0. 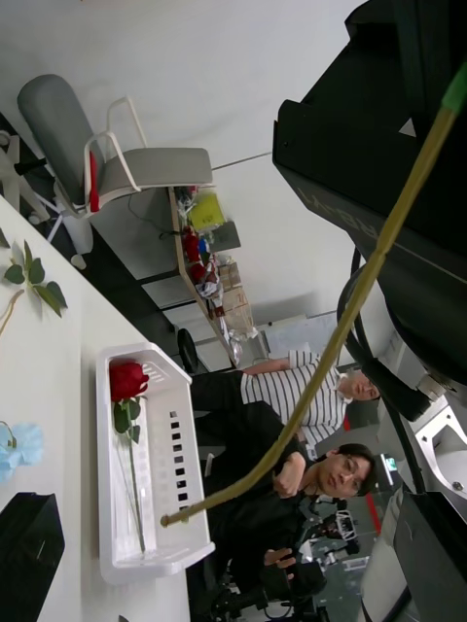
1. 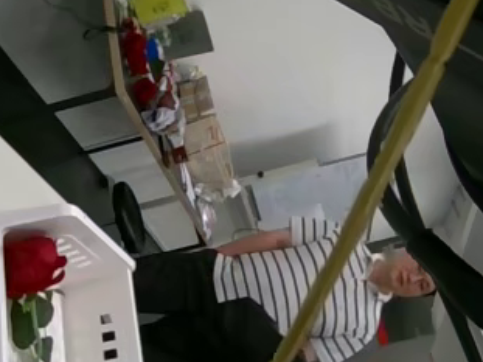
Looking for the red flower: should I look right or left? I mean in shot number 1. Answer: Left.
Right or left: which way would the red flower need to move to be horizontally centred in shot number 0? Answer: Right.
